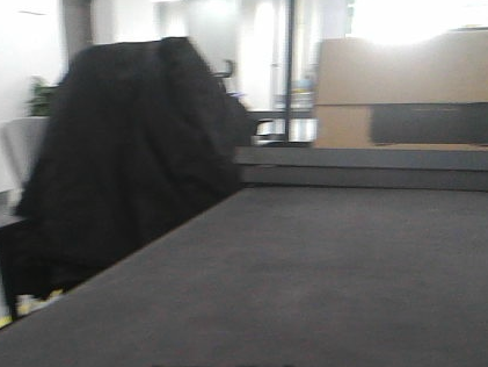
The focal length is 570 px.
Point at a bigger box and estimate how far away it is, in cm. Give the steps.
Pixel: (456, 91)
Endpoints: (449, 33), (449, 149)
Size in pixels = 149 - 33 = 116 px
Real size ≈ 21.9 cm
Distance from the camera = focal length * real size / size in pixels = 570 * 21.9 / 116 = 107.6 cm
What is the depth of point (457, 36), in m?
1.113
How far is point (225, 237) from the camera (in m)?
0.916
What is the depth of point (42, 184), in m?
1.442
